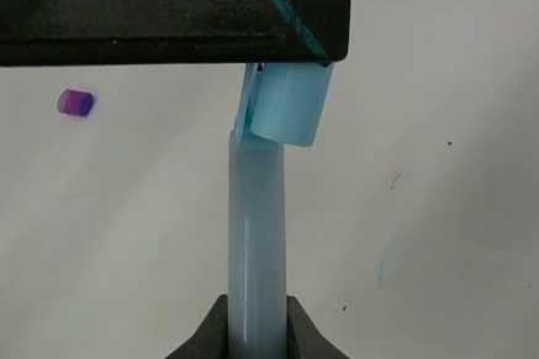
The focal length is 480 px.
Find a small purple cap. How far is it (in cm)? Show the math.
Pixel: (73, 101)
Edge pixels: (59, 99), (92, 106)
Apparent size = sqrt((92 - 59)^2 + (106 - 99)^2) = 34 px
Actual size ≈ 3.4 cm
Depth = focal length * actual size / apparent size = 480 * 3.4 / 34 = 48.0 cm
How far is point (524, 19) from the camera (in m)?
0.349
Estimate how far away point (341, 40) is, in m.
0.088
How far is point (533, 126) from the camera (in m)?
0.319
